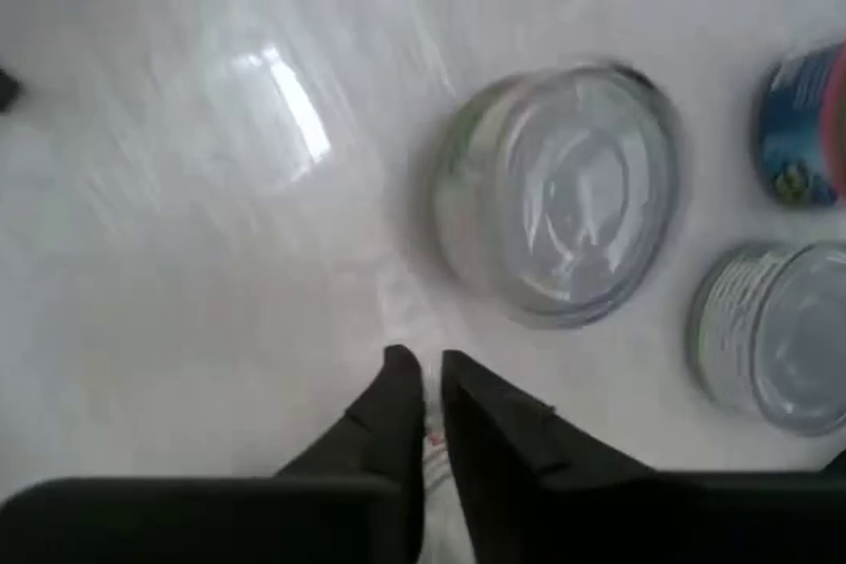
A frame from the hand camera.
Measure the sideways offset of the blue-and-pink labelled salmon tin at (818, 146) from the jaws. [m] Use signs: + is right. 0.159
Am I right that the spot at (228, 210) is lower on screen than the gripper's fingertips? no
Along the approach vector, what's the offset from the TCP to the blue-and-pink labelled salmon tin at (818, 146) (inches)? 4.3
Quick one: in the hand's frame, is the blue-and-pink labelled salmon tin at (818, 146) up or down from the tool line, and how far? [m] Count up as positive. 0.038
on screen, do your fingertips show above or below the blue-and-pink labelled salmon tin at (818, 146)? below
